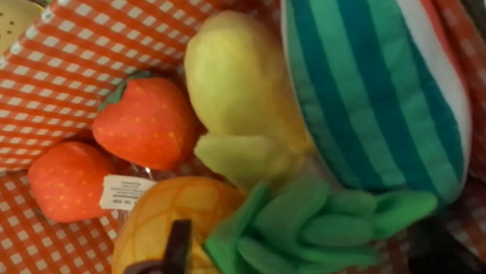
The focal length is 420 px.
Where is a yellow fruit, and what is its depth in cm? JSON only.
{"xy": [243, 78], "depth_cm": 18.2}
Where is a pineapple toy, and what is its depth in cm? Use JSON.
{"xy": [174, 205], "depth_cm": 18.9}
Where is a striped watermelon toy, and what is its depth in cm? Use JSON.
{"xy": [376, 84], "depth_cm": 13.5}
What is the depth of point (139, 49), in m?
0.21
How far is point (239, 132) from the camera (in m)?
0.19
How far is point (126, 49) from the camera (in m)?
0.20
